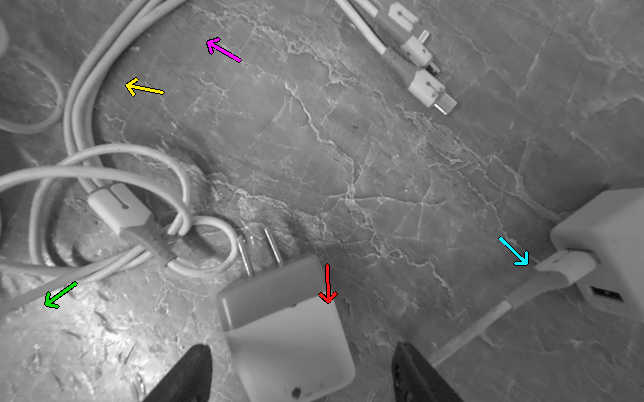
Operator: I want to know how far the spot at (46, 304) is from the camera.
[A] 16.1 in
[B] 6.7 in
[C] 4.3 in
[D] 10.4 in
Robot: [C]
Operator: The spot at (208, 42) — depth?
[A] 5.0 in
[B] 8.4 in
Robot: [A]
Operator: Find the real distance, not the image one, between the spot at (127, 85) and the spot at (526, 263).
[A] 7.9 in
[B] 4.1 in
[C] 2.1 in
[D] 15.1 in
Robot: [A]
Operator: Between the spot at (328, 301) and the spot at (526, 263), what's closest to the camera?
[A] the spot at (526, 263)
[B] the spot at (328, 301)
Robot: [B]
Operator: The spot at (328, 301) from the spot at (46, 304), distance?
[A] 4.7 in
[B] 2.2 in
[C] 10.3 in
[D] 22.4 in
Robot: [A]
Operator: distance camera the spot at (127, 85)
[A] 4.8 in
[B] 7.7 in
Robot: [A]
